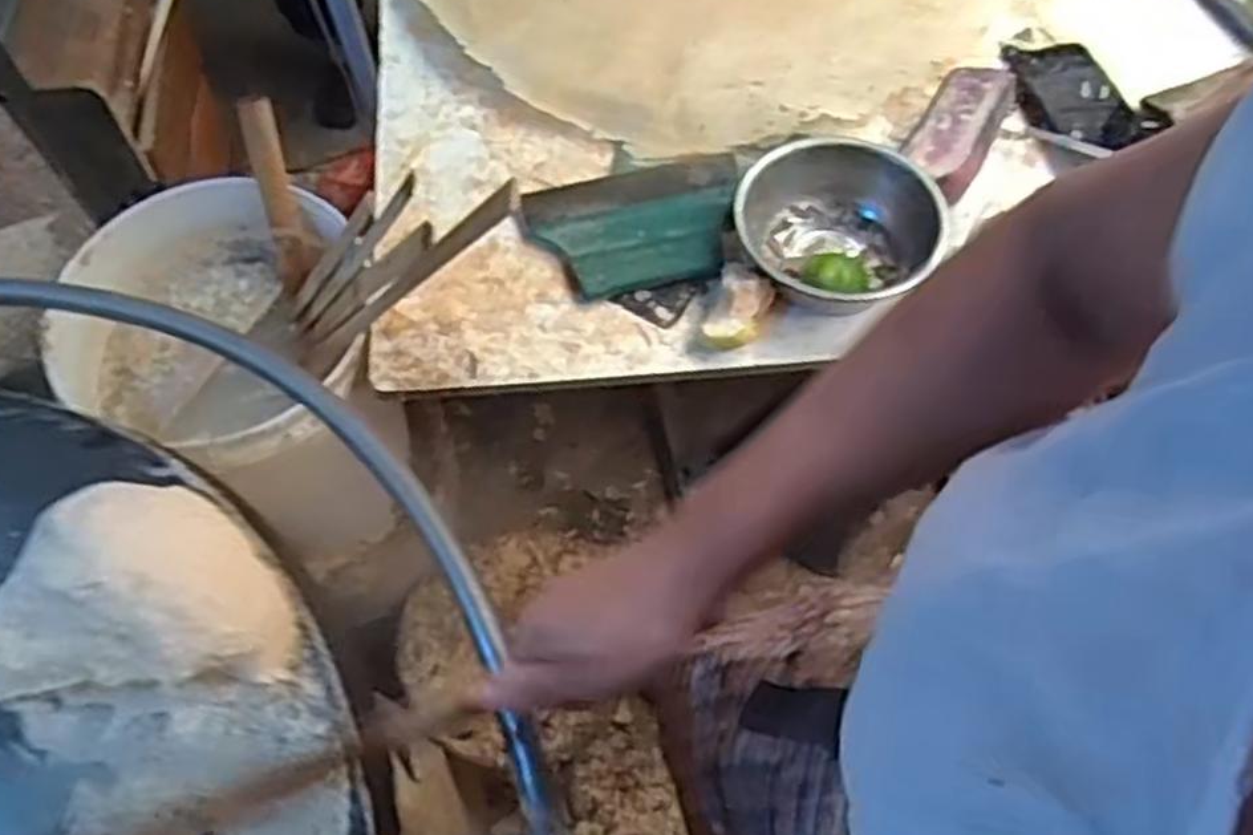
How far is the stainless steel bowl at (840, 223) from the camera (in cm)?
83.9
